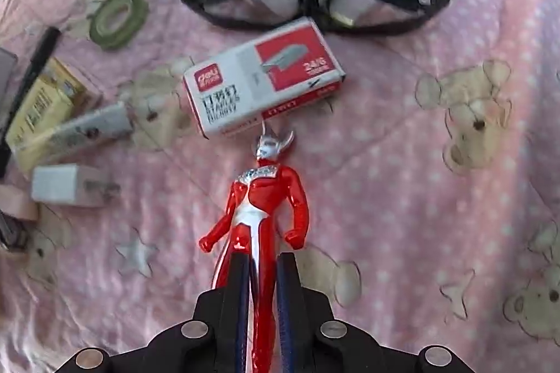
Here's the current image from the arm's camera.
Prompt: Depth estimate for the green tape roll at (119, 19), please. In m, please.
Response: It's about 0.214 metres away.

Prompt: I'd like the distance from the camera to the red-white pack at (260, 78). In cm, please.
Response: The camera is 15.7 centimetres from the red-white pack at (260, 78).

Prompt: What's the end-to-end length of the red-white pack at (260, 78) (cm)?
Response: That's around 7.3 centimetres.

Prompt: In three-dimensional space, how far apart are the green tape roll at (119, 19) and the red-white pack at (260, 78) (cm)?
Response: 13.5 centimetres or so.

